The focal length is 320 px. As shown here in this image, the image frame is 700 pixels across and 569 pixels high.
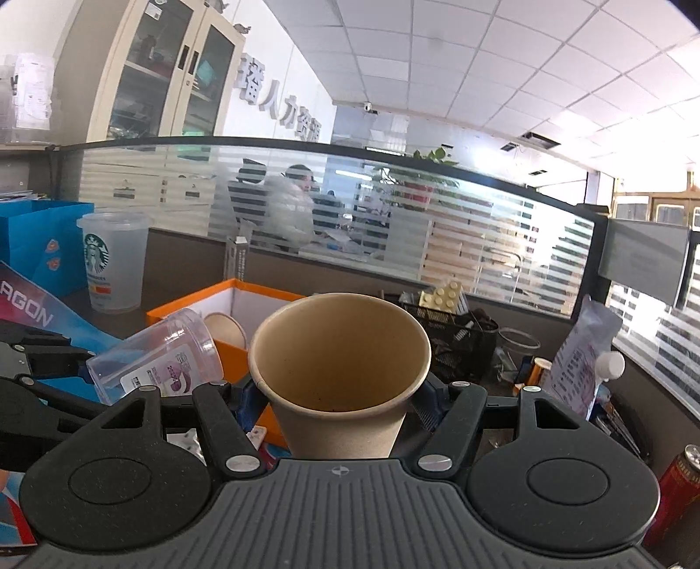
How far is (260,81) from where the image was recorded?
7.417ft

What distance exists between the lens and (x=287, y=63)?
8.665ft

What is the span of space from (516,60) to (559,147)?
2.46 metres

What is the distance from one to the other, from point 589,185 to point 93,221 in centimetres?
605.0

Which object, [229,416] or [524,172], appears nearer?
[229,416]

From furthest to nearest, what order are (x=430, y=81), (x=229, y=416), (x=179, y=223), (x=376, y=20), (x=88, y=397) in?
(x=430, y=81) > (x=376, y=20) > (x=179, y=223) > (x=88, y=397) > (x=229, y=416)

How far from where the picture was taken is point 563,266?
1.681 ft

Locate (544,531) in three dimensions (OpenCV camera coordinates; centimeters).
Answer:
(3.3, 3.8, 3.3)

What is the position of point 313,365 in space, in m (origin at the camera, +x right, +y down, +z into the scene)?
(-0.011, 0.034, 0.145)

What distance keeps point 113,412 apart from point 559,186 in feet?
19.48

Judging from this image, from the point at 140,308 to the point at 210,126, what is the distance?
3.855 ft

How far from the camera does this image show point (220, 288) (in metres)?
0.46

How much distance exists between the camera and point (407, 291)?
577 mm

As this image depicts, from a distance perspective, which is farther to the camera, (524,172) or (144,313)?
(524,172)

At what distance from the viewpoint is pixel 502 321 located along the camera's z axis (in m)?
0.55

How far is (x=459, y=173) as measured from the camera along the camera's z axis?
0.52 meters

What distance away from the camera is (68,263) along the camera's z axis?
0.50 metres

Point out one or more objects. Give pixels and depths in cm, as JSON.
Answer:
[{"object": "brown paper cup", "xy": [340, 373], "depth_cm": 14.8}]
